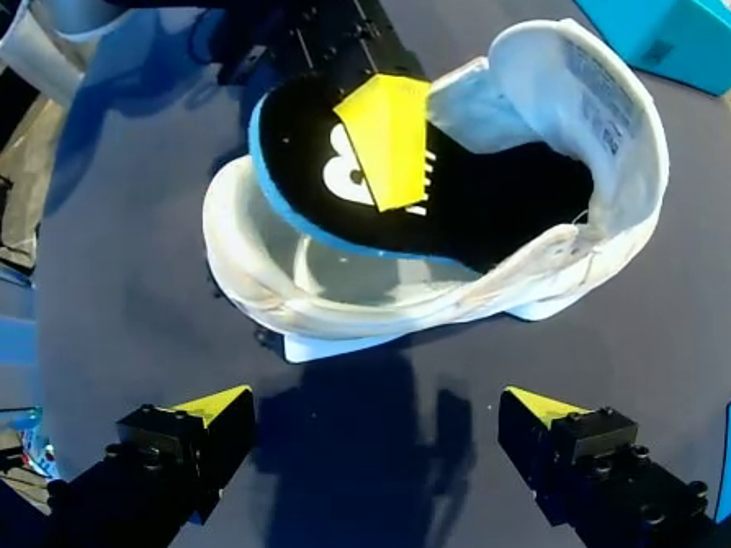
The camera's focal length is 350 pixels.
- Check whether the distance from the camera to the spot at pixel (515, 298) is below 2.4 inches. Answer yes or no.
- No
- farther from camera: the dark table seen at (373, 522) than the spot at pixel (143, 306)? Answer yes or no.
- No
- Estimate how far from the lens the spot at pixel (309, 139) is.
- Approximately 9 centimeters
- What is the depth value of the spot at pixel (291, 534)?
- Approximately 17 centimeters
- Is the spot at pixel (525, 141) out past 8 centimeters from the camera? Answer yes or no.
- Yes
